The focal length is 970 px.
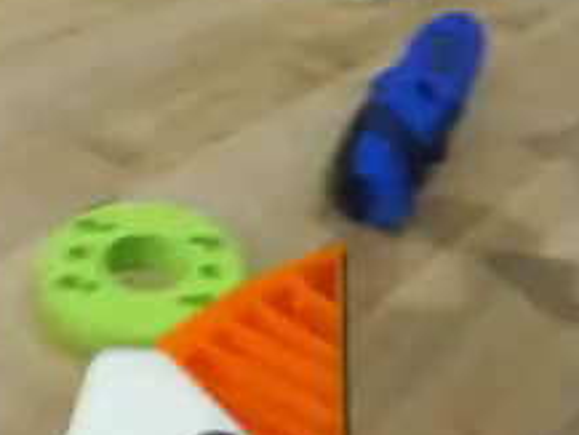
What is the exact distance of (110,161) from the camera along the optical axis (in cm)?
51.3

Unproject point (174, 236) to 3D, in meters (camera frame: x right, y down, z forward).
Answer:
(-0.052, 0.009, 0.446)

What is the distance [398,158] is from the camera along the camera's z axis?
49.8 cm

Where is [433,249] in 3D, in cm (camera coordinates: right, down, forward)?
(7.5, 1.7, 50.0)

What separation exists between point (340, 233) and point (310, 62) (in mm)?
165

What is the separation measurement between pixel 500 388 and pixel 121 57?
306mm

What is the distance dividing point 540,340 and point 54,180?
0.828 feet

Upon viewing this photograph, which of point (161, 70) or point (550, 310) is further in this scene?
point (161, 70)

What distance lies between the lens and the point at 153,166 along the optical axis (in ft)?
1.69

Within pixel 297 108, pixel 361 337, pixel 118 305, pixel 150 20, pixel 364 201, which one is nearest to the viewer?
pixel 118 305

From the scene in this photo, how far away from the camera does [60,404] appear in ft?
1.28

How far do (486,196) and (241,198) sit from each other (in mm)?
141

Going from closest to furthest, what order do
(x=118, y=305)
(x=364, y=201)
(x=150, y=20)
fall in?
(x=118, y=305)
(x=364, y=201)
(x=150, y=20)

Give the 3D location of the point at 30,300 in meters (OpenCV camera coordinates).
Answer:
(-0.112, 0.036, 0.430)

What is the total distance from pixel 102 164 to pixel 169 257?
88mm

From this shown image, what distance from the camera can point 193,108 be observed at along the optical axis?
1.850 ft

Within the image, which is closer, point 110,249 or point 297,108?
point 110,249

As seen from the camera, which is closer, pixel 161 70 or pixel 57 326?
pixel 57 326

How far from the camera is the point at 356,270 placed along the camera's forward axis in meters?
0.48

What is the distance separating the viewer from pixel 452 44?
580 millimetres

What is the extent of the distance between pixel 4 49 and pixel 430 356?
31.4 cm

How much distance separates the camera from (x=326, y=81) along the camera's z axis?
0.61 meters

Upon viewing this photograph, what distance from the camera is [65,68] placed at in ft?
1.88
